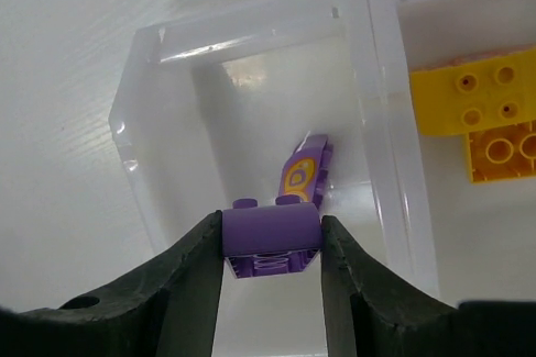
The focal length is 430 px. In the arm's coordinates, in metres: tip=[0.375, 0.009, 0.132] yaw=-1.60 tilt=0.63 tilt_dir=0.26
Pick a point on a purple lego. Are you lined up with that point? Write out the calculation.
Purple lego: pixel (269, 240)
Going straight down, the gripper lands at: (273, 225)
Error right in the picture ≈ 0.001 m
Error up in the picture ≈ 0.000 m
Picture right, in the arm's axes = (cos(yaw), sin(yaw)) = (cos(-1.60), sin(-1.60)) = (-0.029, -1.000)
Picture up, in the arm's axes = (-sin(yaw), cos(yaw)) = (1.000, -0.029)
Move = error right · picture right + error up · picture up = 0.001 · (-0.029, -1.000) + 0.000 · (1.000, -0.029) = (0.000, -0.001) m
New position = tip + move = (0.375, 0.009) + (0.000, -0.001) = (0.375, 0.008) m
Distance to move = √(0.000² + (-0.001)²) = 0.001 m
Lined up (within 0.02 m)? 0.001 < 0.02, so yes
